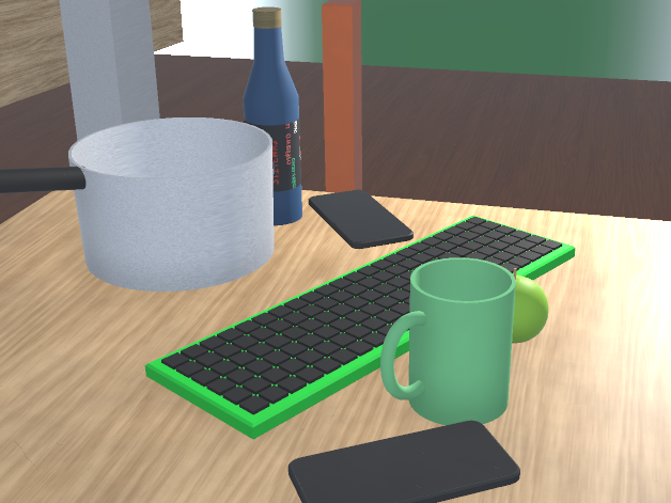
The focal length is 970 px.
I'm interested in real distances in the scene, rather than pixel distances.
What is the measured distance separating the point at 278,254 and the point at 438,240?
166 mm

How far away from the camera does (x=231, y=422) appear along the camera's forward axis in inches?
28.19

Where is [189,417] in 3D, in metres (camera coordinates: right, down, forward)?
(-0.110, 0.125, 0.734)

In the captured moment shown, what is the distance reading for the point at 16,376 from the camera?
79.4 centimetres

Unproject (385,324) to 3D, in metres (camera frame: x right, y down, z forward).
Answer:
(0.042, 0.062, 0.828)

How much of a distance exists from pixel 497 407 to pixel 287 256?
0.35 metres

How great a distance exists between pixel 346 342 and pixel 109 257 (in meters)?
0.27

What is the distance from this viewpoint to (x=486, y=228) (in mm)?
1021

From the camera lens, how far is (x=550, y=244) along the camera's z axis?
977 millimetres

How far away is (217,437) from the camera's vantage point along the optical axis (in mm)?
709

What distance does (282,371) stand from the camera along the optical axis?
760mm

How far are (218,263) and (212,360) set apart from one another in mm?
174

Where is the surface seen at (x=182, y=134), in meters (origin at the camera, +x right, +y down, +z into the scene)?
(-0.168, -0.129, 1.068)

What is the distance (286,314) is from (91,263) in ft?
0.77

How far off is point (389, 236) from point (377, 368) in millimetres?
258

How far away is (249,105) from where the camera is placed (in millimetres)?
1032

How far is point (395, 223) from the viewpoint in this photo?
3.465 ft

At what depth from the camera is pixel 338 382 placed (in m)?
0.76
